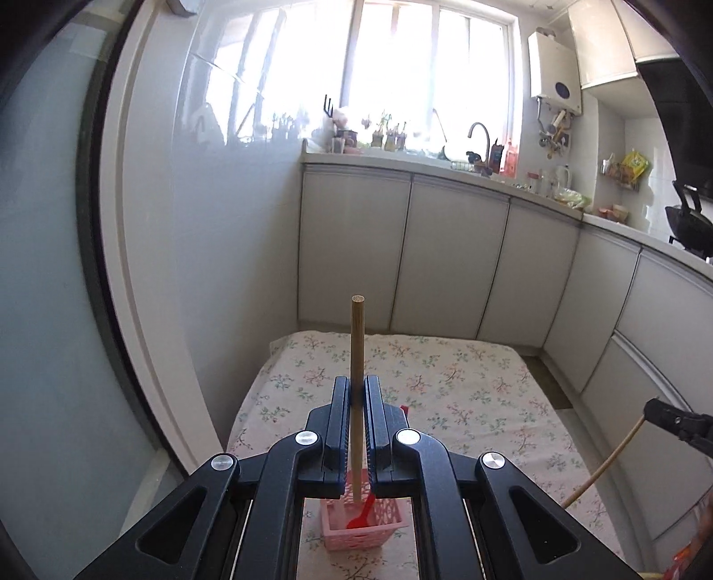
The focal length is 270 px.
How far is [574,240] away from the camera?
36.02 inches

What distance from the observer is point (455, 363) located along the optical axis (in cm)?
59.5

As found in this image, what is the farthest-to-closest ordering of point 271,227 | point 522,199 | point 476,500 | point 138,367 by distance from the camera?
1. point 522,199
2. point 271,227
3. point 138,367
4. point 476,500

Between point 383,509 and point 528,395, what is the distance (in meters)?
0.437

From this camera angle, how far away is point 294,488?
60 mm

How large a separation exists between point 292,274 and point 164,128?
2.938ft

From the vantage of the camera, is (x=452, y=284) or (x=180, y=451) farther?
(x=452, y=284)

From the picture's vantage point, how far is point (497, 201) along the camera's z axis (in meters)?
0.902

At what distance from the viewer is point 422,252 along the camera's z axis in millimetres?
1019

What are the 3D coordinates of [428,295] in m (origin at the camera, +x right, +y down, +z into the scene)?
(0.286, -0.076, 1.091)

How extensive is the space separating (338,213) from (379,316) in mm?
456

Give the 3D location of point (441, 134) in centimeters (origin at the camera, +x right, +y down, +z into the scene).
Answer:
(49.8, -106.7, 133.9)

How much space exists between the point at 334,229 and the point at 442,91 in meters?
1.226

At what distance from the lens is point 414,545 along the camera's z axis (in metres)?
0.244

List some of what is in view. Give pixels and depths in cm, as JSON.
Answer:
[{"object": "pink perforated plastic basket", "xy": [363, 533], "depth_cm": 18.8}]

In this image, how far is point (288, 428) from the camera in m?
0.402

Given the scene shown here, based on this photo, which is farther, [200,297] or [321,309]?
[321,309]

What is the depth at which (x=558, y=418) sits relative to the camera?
443 millimetres
